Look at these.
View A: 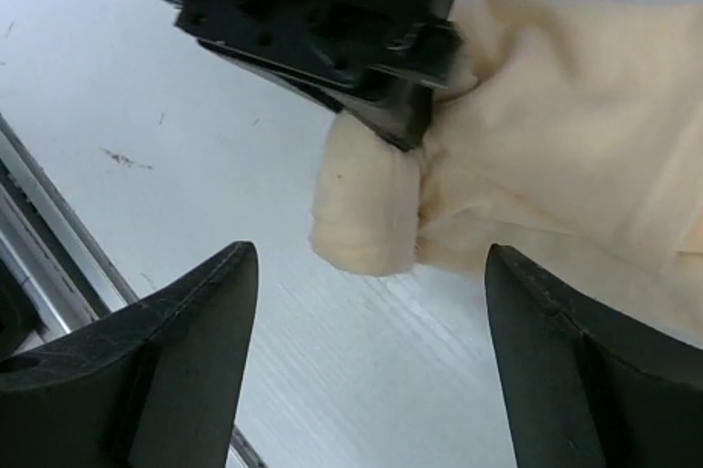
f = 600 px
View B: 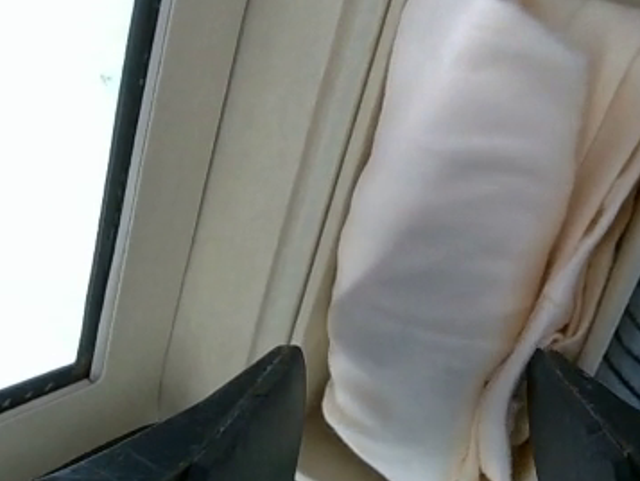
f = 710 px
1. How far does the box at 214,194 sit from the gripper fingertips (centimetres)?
5.5
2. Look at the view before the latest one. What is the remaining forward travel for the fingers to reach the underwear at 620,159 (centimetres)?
5.2
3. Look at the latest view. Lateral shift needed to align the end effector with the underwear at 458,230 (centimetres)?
right 1.1
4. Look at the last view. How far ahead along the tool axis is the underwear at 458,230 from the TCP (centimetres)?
1.6
